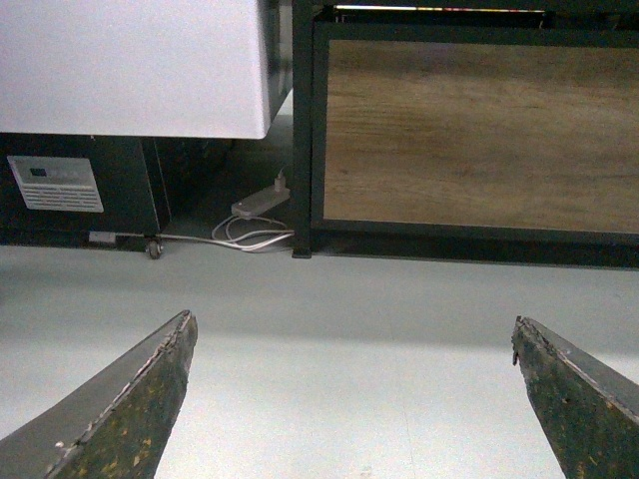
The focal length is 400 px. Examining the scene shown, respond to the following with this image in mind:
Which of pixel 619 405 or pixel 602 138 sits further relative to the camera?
pixel 602 138

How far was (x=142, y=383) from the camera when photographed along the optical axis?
74 millimetres

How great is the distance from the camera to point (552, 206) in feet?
3.00

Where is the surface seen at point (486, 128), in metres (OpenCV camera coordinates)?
(0.350, -0.242, 0.827)

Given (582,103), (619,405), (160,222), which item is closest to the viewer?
(619,405)

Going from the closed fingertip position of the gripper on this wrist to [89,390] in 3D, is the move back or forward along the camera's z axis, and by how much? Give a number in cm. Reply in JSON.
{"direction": "back", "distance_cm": 3.2}

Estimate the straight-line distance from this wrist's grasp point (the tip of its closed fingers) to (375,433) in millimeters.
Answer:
631

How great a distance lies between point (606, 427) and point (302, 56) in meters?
0.83

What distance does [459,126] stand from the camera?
0.83 metres

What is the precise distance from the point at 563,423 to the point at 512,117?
0.86 meters

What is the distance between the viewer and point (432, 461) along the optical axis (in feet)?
2.01

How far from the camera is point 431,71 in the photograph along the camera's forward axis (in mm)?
778

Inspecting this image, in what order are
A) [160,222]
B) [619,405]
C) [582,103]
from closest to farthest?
[619,405] < [582,103] < [160,222]

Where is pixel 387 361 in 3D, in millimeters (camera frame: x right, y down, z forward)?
(135, 231, 781)

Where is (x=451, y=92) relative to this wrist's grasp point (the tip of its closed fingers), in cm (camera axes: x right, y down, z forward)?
(25.7, -32.6, 69.4)

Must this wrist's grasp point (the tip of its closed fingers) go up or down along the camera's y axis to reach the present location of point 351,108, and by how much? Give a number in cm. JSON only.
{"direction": "up", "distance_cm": 30.3}

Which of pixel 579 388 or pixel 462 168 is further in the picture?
pixel 462 168

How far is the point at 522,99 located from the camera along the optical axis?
0.80 meters

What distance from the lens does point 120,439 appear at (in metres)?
0.07

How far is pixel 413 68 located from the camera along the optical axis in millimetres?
778

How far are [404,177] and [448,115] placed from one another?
0.16 m

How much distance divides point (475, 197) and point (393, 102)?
0.29 metres

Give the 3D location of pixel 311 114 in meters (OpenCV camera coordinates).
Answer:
(-0.017, -0.273, 0.838)

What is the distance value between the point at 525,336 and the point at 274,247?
1.02 m

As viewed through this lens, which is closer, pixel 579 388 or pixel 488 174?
pixel 579 388

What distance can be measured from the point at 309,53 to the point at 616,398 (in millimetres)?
823

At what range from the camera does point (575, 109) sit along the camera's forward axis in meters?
0.80
